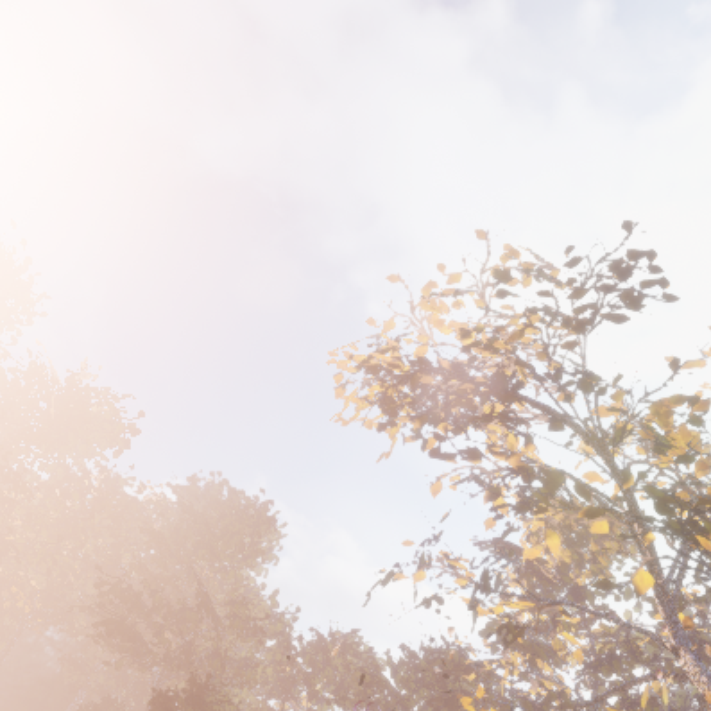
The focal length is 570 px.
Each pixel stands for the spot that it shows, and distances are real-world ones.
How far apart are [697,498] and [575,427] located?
24.2 ft

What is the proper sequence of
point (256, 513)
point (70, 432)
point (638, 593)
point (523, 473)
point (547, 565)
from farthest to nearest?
1. point (70, 432)
2. point (256, 513)
3. point (547, 565)
4. point (523, 473)
5. point (638, 593)

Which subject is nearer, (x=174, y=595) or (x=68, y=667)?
(x=174, y=595)

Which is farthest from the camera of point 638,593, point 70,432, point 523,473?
point 70,432

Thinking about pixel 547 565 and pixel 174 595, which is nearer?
pixel 547 565

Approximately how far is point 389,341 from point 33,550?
52.6 m

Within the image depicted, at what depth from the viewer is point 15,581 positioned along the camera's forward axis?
68131mm

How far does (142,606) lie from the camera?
162 ft

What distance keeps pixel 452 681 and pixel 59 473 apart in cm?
4901

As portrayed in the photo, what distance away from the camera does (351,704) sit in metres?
50.2

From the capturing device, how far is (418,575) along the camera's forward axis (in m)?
25.9

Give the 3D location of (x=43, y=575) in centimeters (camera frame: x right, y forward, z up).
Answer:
(-3394, 6336, -2387)

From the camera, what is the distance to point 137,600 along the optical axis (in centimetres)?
4947

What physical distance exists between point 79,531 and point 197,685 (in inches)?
1116

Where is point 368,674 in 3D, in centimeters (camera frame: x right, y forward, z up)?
(105, 5029, -2709)

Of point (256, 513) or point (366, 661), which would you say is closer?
point (256, 513)

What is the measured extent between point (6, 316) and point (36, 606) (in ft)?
119

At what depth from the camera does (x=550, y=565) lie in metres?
50.7

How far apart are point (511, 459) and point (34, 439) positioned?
52452 mm

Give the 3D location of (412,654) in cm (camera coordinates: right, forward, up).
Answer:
(532, 5496, -2780)

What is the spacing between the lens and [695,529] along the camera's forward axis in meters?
19.8

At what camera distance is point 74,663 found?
67003 millimetres

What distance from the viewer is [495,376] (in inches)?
970
